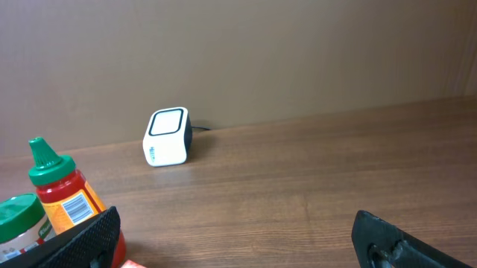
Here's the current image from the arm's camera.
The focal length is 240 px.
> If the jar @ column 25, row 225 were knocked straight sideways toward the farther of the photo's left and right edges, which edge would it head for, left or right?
Right.
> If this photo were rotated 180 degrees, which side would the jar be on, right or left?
Right.
